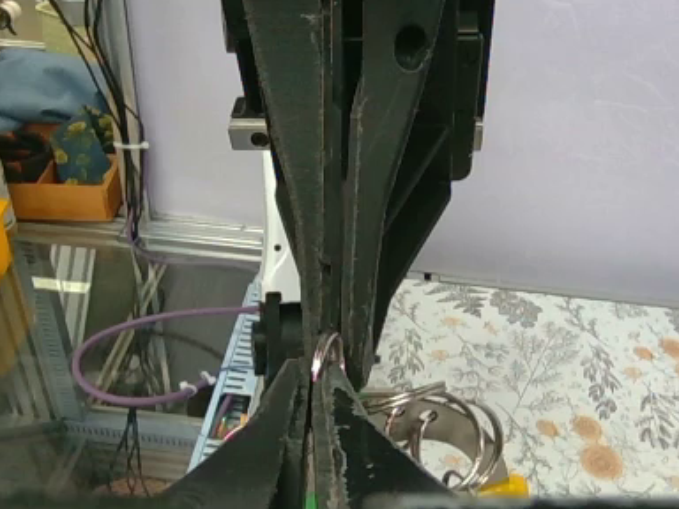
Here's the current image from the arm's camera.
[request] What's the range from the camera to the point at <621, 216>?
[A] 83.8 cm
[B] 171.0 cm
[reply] [A]
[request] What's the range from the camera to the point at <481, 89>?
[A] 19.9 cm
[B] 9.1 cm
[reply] [A]
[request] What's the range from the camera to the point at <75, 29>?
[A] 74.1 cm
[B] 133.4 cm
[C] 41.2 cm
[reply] [A]
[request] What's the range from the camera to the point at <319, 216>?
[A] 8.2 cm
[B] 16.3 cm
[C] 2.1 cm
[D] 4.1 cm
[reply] [B]
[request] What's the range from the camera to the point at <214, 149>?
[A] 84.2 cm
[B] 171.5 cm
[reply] [A]
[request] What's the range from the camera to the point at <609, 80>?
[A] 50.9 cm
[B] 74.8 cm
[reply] [B]
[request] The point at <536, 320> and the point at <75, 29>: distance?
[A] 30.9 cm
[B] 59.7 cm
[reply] [B]
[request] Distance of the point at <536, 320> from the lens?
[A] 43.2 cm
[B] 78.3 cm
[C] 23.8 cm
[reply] [B]
